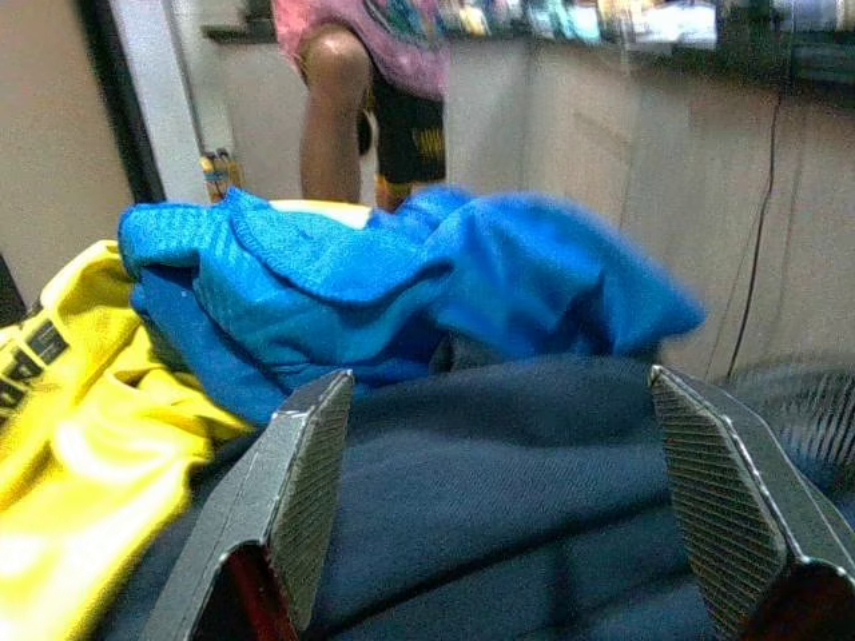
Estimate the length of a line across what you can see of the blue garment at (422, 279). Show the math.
Actual size ≈ 25.2 cm
Endpoints: (149, 322), (631, 247)
Size in pixels = sqrt((631 - 149)^2 + (322 - 247)^2) = 488 px
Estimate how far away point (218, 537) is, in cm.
6.6
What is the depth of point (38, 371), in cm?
21.4
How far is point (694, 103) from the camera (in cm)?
97.1
